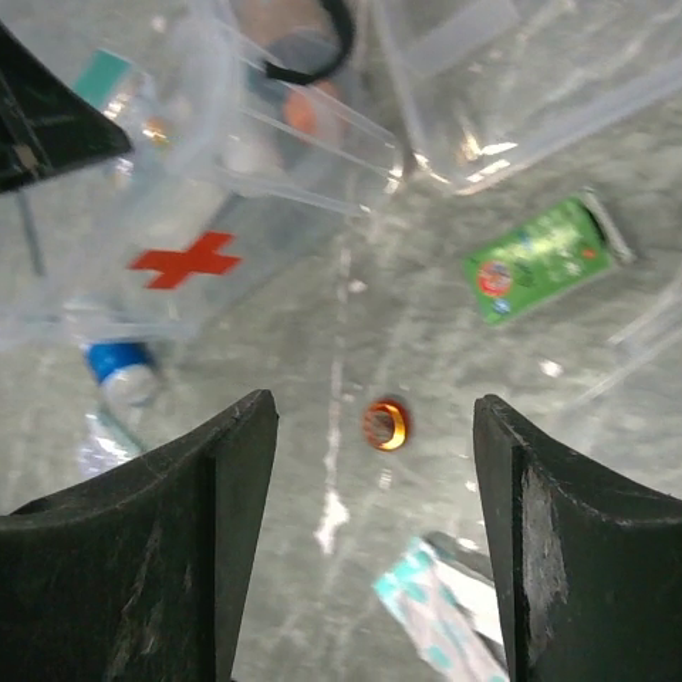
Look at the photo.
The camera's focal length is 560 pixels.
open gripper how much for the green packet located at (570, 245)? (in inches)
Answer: 1.3 inches
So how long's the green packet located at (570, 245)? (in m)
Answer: 0.061 metres
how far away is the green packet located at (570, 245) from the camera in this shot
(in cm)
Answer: 21.9 centimetres
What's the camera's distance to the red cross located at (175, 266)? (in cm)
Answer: 27.3 centimetres
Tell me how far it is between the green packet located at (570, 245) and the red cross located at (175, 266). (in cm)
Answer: 18.5 centimetres
